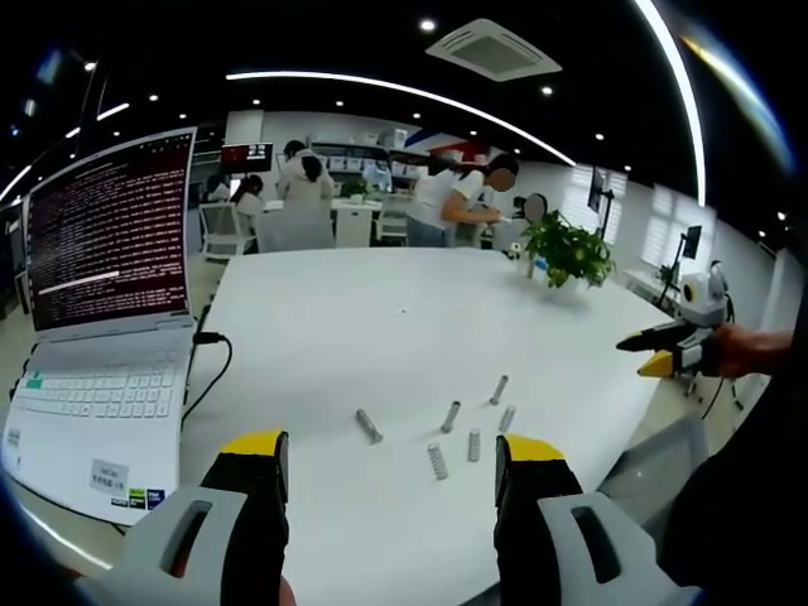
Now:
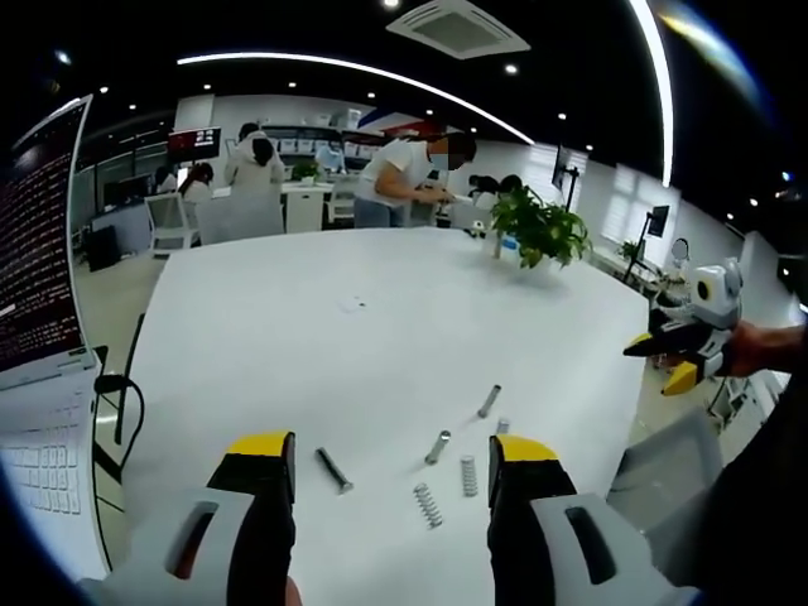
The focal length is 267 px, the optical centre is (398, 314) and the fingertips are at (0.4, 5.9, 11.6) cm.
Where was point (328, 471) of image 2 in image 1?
[363, 427]
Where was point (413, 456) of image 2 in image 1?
[431, 424]
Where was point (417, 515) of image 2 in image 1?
[428, 469]
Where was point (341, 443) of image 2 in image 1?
[376, 409]
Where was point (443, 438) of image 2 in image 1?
[455, 407]
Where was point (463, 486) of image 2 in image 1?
[469, 453]
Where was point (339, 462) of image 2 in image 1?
[373, 420]
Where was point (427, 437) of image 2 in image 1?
[444, 412]
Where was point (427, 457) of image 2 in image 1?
[442, 427]
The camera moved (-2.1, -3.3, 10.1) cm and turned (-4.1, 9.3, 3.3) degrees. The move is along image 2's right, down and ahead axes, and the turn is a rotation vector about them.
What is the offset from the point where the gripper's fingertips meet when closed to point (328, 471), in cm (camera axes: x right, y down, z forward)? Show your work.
Match in image 1: (363, 427)
Lens distortion: too large to triangulate
Depth by eye ≈ 25.3 cm
Right of the camera ≈ -7.7 cm
Down from the camera ≈ 17.4 cm
Offset = (right, down, depth) − fingertips = (-7.7, 17.4, 25.3) − (0.4, 5.9, 11.6) = (-8.1, 11.5, 13.7) cm
Would closing now pinch that exact spot? no
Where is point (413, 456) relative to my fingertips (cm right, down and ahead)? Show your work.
Match in image 1: (431, 424)
Lens distortion: too large to triangulate
Depth by eye ≈ 28.7 cm
Right of the camera ≈ 1.8 cm
Down from the camera ≈ 16.9 cm
Offset = (right, down, depth) − fingertips = (1.8, 16.9, 28.7) − (0.4, 5.9, 11.6) = (1.4, 11.0, 17.1) cm
Would closing now pinch that exact spot? no
